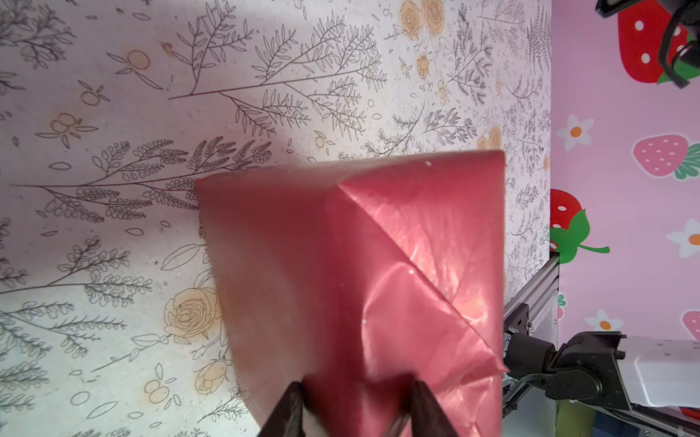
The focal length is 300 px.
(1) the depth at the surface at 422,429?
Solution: 7.2 centimetres
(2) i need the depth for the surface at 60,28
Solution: 13.0 centimetres
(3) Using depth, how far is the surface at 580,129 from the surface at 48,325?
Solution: 76.1 centimetres
